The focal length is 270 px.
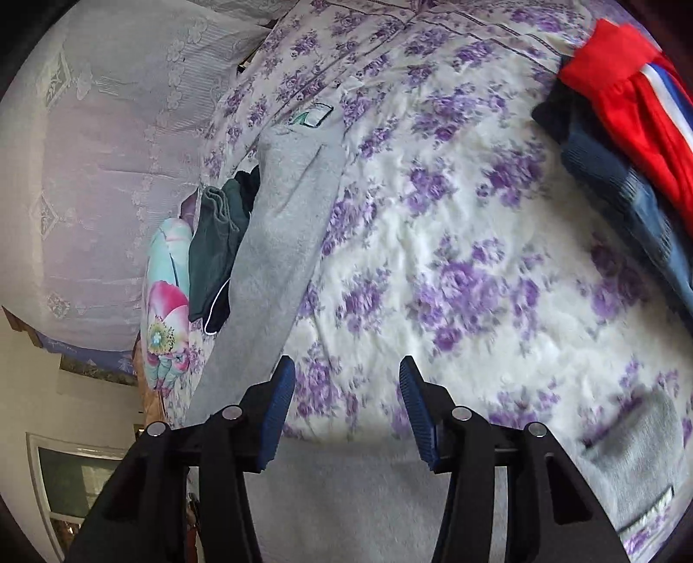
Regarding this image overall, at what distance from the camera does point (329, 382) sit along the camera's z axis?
237 millimetres

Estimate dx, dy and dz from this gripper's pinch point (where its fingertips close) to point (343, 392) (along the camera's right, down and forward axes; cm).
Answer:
(-0.5, 5.0, 9.5)

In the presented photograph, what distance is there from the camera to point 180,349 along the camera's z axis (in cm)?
51.8

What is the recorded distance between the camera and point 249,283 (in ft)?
0.897

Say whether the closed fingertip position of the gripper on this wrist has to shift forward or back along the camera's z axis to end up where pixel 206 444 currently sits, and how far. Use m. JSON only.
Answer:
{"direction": "back", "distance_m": 0.071}

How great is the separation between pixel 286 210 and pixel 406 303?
15.2 centimetres

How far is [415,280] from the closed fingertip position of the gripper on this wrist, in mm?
93

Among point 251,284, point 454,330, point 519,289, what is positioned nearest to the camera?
point 519,289

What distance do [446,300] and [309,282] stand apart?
0.155m

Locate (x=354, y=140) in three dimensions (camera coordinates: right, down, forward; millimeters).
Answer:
(7, -176, 270)

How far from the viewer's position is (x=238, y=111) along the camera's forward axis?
1.315ft

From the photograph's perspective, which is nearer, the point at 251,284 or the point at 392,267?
the point at 392,267

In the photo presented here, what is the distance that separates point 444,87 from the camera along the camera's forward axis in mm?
190

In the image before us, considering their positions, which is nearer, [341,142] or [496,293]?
[496,293]

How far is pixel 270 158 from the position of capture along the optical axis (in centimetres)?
25.4

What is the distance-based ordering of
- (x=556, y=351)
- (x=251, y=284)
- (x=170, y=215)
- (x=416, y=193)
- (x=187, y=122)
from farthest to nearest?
(x=170, y=215)
(x=187, y=122)
(x=251, y=284)
(x=416, y=193)
(x=556, y=351)

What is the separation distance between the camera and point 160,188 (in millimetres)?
572

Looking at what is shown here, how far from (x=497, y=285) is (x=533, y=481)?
0.127m

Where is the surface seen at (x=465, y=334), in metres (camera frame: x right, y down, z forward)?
(0.076, 0.026, 0.159)

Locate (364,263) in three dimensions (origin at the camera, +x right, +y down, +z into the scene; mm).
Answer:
(15, -27, 230)

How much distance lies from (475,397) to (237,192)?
15.56 inches

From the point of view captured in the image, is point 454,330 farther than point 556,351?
Yes

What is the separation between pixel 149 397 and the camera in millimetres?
763

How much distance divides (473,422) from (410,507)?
0.150 metres

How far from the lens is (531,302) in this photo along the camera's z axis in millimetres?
131

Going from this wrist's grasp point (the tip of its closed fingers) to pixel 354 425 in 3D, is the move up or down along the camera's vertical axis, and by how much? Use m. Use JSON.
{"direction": "down", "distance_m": 0.075}

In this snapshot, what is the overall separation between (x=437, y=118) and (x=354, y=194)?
11.3 cm
